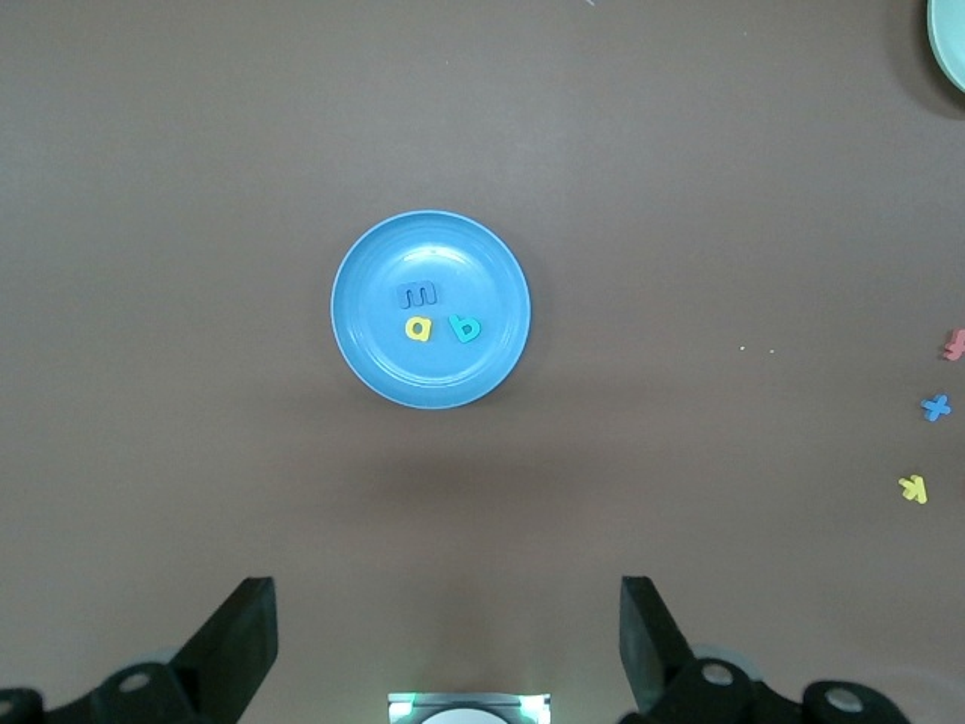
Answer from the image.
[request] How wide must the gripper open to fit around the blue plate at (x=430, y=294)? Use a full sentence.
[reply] The blue plate at (x=430, y=294) is approximately 19.7 cm in width.
